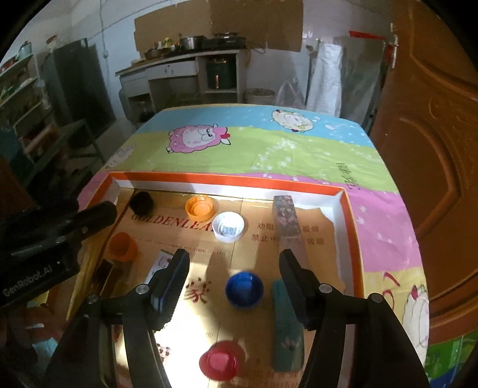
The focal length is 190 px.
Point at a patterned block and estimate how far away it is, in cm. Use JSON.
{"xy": [288, 222], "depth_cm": 16.4}
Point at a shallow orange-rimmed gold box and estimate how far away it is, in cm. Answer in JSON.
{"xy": [227, 180], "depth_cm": 19.5}
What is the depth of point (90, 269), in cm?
15.4
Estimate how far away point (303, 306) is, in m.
0.070
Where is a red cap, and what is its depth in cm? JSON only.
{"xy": [223, 360], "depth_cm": 10.1}
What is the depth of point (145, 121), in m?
1.684
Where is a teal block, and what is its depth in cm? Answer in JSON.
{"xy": [285, 331], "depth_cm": 11.1}
